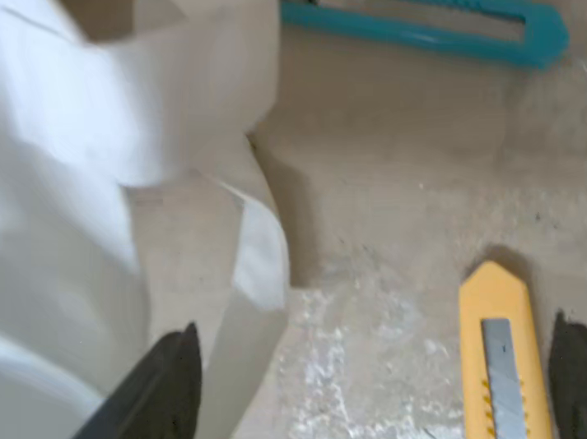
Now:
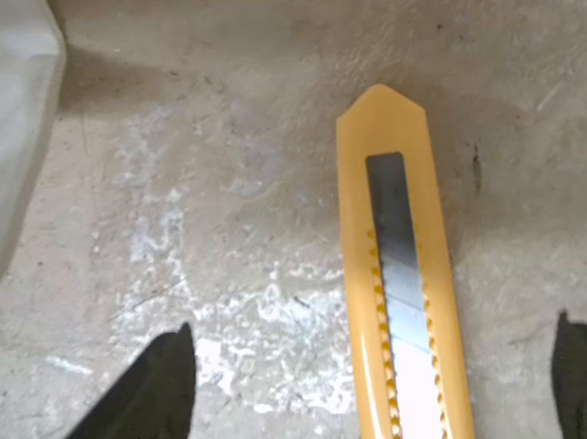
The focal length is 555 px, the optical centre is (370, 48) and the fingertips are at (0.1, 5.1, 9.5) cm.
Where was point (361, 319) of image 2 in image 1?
out of view
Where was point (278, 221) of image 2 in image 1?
[413, 363]
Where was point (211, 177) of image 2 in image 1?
[365, 323]
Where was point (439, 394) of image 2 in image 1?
out of view
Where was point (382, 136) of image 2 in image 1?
[493, 302]
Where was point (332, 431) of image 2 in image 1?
out of view
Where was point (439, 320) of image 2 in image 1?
out of view
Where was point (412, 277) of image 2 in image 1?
[518, 423]
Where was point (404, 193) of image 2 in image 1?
[511, 351]
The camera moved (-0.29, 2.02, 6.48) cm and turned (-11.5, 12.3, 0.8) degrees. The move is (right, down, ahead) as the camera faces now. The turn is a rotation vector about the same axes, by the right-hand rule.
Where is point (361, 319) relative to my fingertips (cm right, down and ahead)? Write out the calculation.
Same point in image 1: out of view, so can't triangulate
Estimated depth ≈ 13.7 cm
Right of the camera ≈ -0.2 cm
Down from the camera ≈ 6.3 cm
Offset = (right, down, depth) - fingertips = (-0.2, 6.3, 13.7) - (0.1, 5.1, 9.5) = (-0.3, 1.2, 4.2) cm
Between the fingers? no
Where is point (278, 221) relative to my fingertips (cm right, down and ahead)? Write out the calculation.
Same point in image 1: (413, 363)
Lens distortion: small
Without the rotation = (413, 363) rotated by (11.5, -12.3, -0.8) degrees = (298, 230)
Disparity in x = 298 - 278 = 20 px
Pixels from centre = 298 - 370 = -72 px
Depth = (focal length * move right - pixels from centre * move ahead) / disparity = (555 * (-0.29) - (-72) * 6.48) / 20 = (-160.95 - (-466.56)) / 20 = 305.61 / 20 = 15.3 cm
Right of the camera ≈ -2.5 cm
Down from the camera ≈ 4.5 cm
Offset = (right, down, depth) - fingertips = (-2.5, 4.5, 15.3) - (0.1, 5.1, 9.5) = (-2.6, -0.6, 5.8) cm
Between the fingers? no
